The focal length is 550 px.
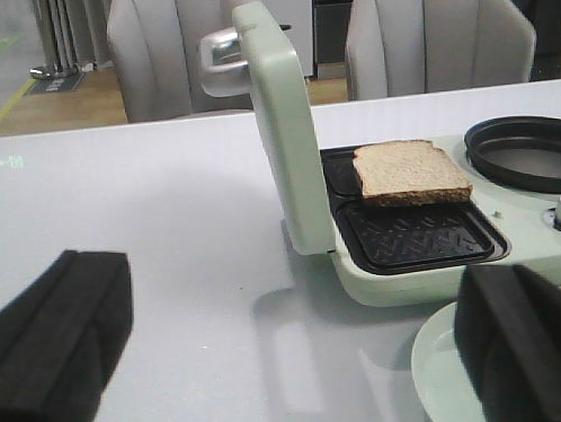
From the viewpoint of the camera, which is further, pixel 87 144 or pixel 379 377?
pixel 87 144

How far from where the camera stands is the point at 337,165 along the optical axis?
63.1 centimetres

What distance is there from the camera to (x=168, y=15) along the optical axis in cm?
167.4

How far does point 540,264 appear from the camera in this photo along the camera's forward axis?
0.458 metres

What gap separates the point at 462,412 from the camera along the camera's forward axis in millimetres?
395

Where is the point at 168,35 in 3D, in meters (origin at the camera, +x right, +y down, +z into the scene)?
(-0.347, -0.541, 1.685)

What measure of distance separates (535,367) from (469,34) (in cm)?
146.8

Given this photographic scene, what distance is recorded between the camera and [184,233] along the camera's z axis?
62.7 cm

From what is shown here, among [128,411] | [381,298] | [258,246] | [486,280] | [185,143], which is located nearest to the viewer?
[486,280]

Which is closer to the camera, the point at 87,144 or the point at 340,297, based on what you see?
the point at 340,297

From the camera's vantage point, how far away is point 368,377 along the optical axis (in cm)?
43.5

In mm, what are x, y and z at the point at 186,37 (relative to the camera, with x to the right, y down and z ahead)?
(-297, -545, 1716)

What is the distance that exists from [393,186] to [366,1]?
37.80 inches

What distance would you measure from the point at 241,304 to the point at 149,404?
0.123 m

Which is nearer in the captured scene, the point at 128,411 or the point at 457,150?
the point at 128,411

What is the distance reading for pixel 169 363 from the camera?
46.1cm

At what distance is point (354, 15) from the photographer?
1348 millimetres

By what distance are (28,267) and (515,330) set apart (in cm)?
57.9

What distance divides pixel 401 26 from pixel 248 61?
1120 mm

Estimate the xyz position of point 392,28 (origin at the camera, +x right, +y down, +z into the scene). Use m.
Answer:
(0.289, -0.469, 1.388)

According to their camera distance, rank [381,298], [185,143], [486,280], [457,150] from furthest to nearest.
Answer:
1. [185,143]
2. [457,150]
3. [381,298]
4. [486,280]

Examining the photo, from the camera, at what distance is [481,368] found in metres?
0.098

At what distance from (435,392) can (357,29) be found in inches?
42.72
